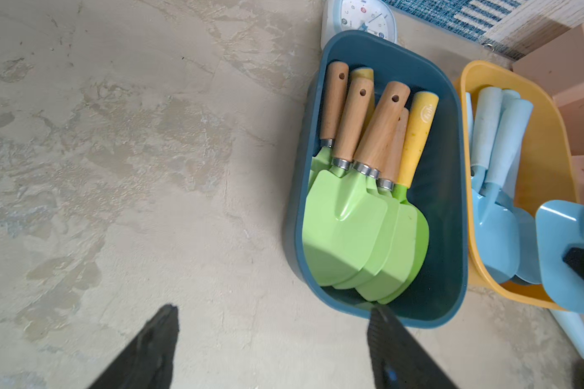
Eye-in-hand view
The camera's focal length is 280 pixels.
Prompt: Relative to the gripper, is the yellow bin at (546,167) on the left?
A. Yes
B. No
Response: B. No

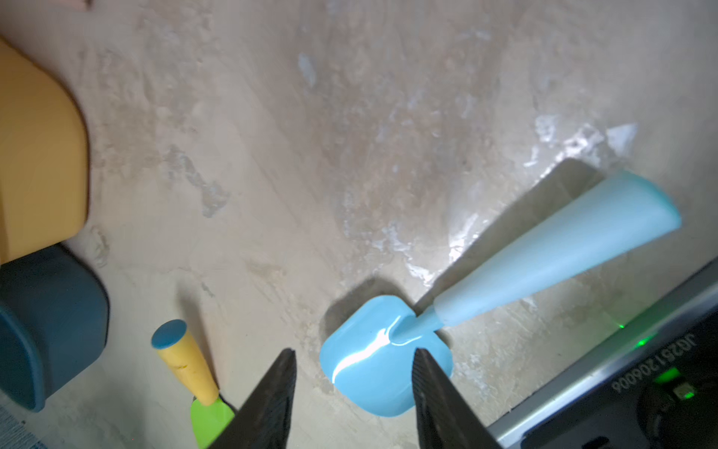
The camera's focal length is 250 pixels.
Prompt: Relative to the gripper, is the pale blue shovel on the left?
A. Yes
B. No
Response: B. No

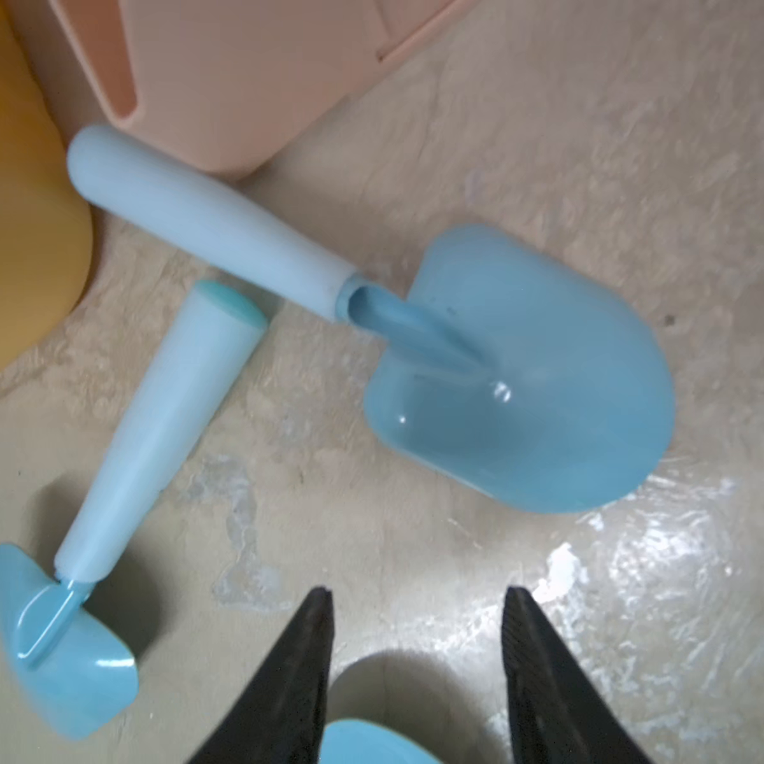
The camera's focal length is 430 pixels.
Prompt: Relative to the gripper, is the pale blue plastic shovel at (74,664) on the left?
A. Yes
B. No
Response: A. Yes

